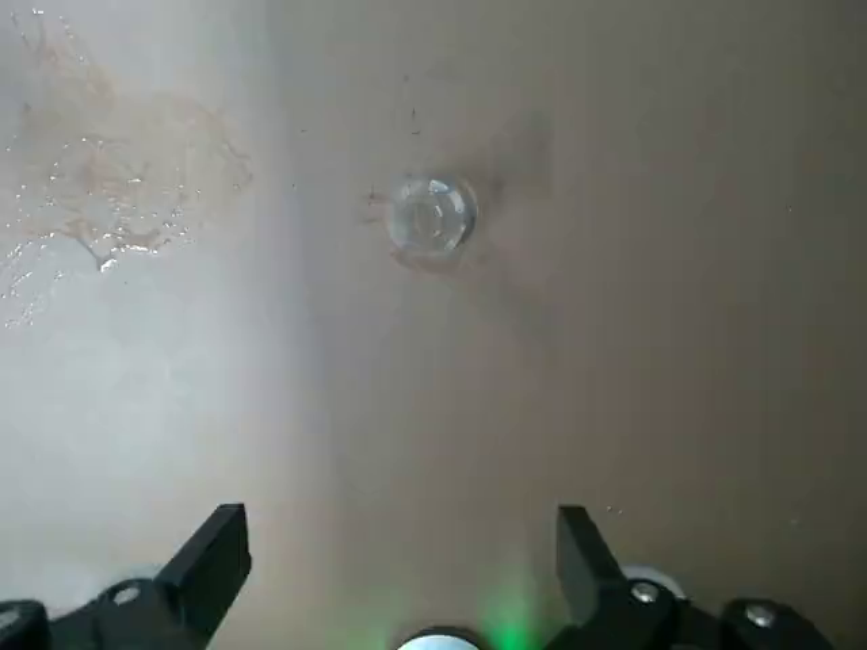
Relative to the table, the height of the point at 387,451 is 0 centimeters.
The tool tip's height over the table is 44 centimeters.
